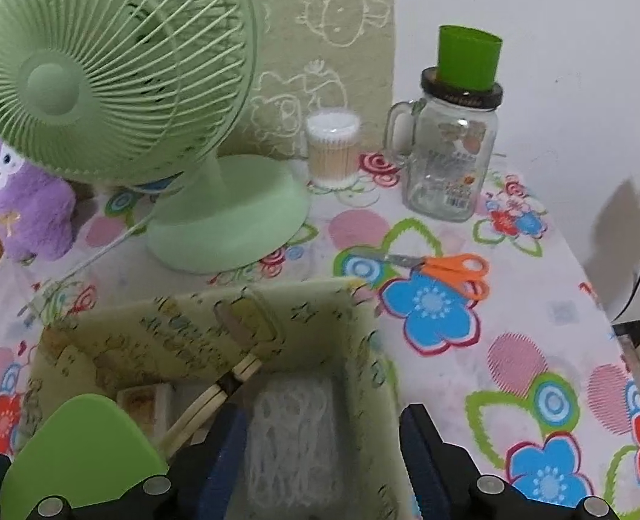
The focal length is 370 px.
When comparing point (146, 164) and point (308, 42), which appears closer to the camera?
point (146, 164)

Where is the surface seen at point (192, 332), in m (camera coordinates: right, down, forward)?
(-0.073, 0.039, 0.200)

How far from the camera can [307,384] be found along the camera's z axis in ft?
0.746

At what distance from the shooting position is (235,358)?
0.220 metres

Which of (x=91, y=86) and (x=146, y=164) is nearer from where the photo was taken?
(x=91, y=86)

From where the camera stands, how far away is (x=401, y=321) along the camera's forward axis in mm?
284

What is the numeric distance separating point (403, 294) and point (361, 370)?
14.3 centimetres

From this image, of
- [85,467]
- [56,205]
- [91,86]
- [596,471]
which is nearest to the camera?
[85,467]

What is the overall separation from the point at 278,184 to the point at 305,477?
280 mm

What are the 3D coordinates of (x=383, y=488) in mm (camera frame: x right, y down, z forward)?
(26, 90, 126)

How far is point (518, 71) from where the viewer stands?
0.379 meters

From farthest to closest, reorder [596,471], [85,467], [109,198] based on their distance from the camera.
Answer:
[109,198] > [596,471] > [85,467]

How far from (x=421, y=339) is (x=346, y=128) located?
21.4 cm

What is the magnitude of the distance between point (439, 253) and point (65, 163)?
0.313 meters

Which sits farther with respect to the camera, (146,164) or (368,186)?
(368,186)

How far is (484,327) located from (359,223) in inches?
6.08

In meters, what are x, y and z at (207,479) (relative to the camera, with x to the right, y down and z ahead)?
(-0.027, 0.050, 0.073)

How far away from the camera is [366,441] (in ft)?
0.510

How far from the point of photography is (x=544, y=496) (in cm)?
18.1

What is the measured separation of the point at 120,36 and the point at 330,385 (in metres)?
0.233

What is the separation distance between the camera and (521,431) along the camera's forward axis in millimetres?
215

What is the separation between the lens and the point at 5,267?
14.62 inches

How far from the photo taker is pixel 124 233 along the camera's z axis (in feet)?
1.218
